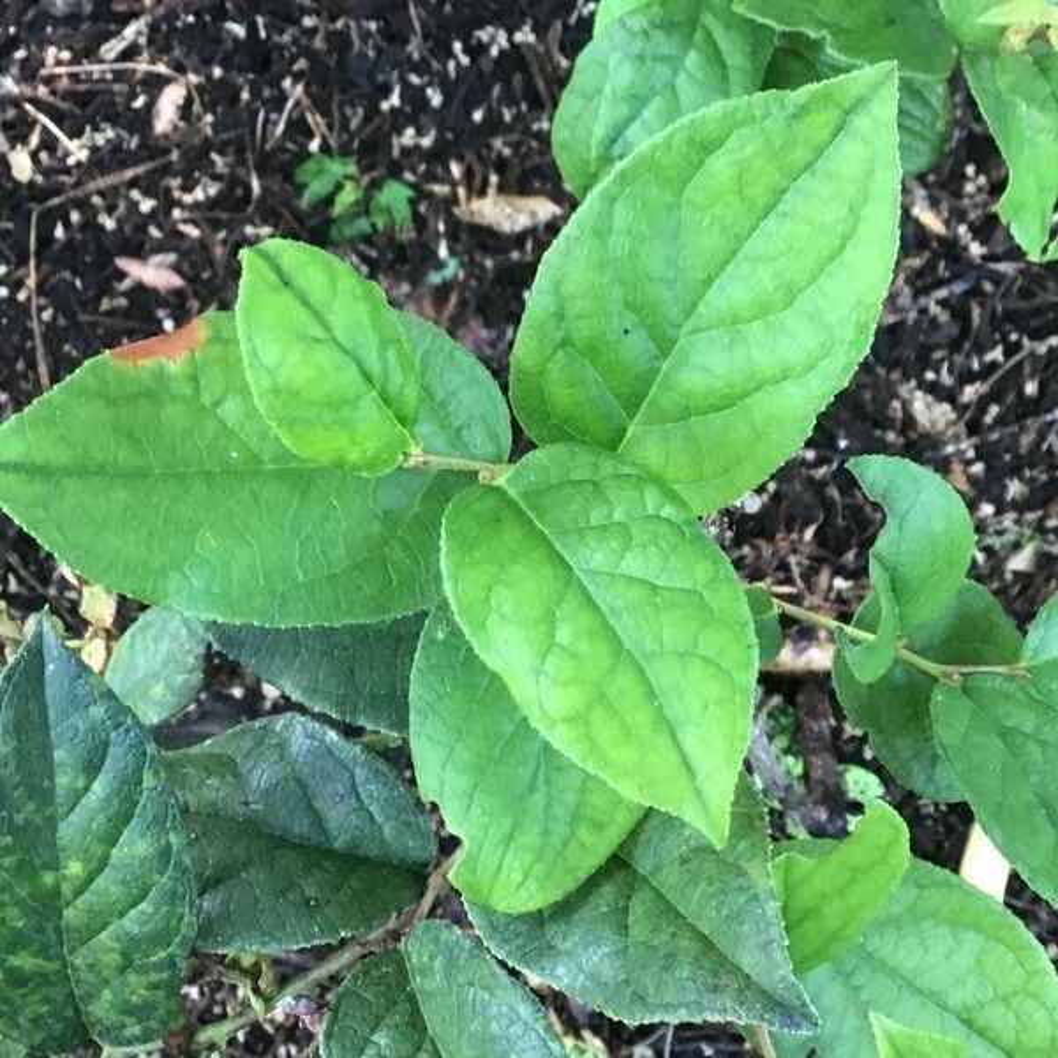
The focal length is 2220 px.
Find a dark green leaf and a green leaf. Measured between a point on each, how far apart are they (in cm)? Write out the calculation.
Dark green leaf: pixel (669, 931), depth ≈ 43.3 cm
Green leaf: pixel (720, 286), depth ≈ 40.0 cm
Gap in the image plane ≈ 12.3 cm
Depth gap = 43.3 - 40.0 = 3.3 cm
Total distance = √(gap in the image plane² + depth gap²) = √(12.3² + 3.3²) = 12.7 cm
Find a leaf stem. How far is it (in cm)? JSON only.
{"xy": [900, 651], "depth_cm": 51.2}
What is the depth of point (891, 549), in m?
0.49
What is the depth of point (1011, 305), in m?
0.70
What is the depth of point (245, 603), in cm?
40.1
